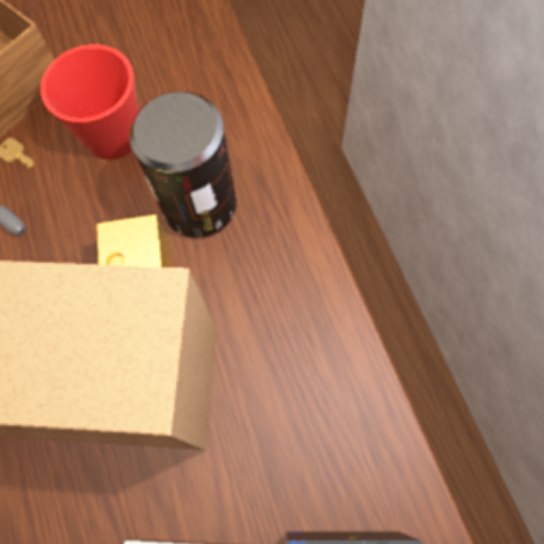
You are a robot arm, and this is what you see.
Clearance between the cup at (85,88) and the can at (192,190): 4.4 centimeters
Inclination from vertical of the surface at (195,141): 90 deg
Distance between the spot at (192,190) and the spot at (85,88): 18.0 centimeters
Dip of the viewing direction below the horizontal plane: 70 deg
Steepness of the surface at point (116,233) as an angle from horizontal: 0 deg
